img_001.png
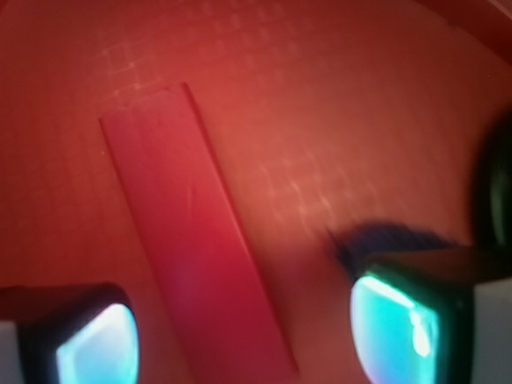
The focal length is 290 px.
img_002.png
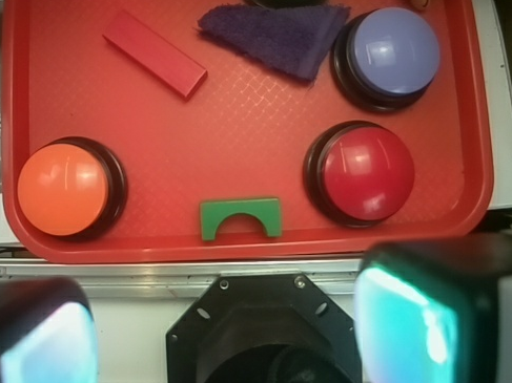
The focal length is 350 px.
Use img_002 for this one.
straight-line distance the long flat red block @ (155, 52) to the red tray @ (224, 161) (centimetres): 10.8
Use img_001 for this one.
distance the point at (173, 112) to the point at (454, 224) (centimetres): 10.2
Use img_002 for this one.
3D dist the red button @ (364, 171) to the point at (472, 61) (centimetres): 14.9
